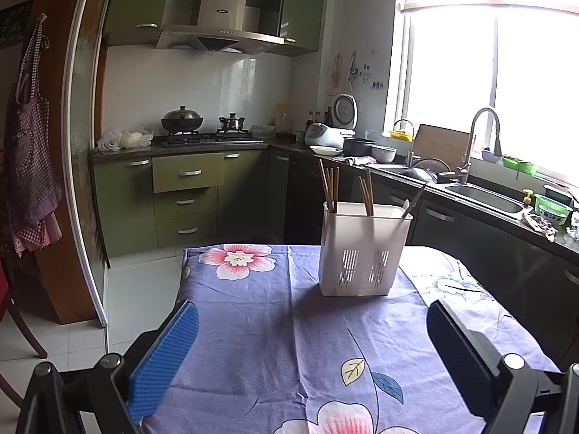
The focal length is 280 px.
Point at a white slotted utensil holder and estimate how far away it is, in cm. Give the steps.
Position in the image: (362, 249)
Endpoints: (320, 247), (401, 254)
Apparent size = √((401 − 320)² + (254 − 247)²) = 81 px
True size ≈ 14.1 cm
Distance = focal length × true size / apparent size = 280 × 14.1 / 81 = 48.7 cm
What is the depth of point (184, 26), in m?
1.37
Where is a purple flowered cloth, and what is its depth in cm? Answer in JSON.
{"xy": [296, 337], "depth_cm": 38.3}
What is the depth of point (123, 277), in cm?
152.4
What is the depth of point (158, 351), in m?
0.08
